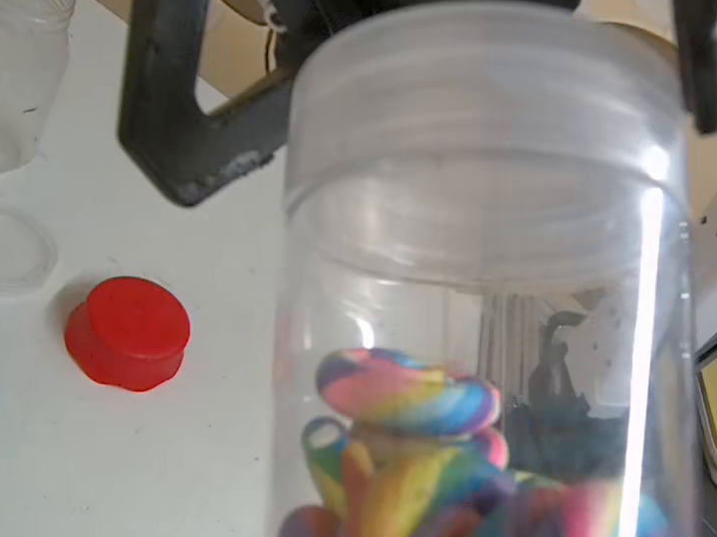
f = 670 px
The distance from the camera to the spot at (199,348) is 51 cm.
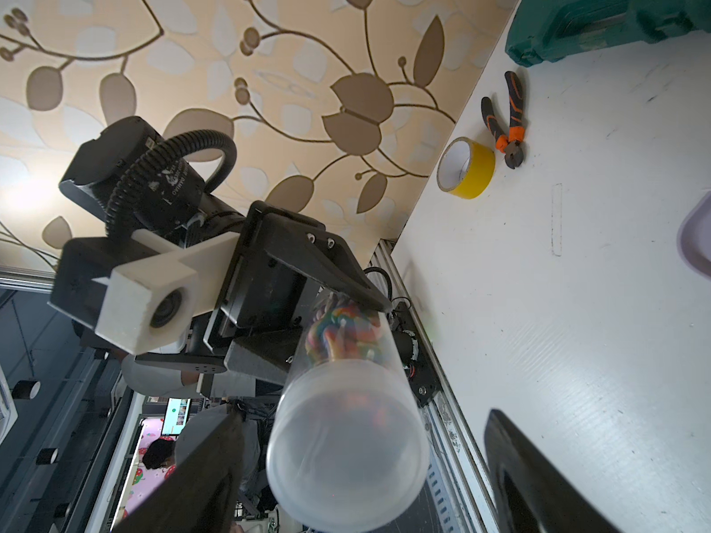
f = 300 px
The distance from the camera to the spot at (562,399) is 34 cm.
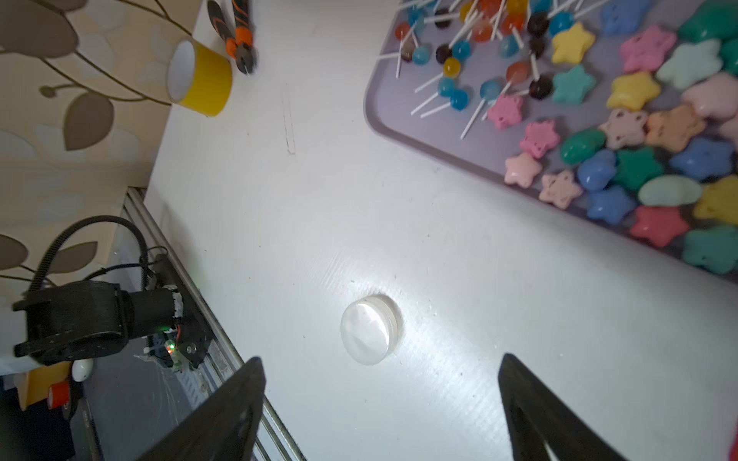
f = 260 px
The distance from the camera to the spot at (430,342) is 22 cm.
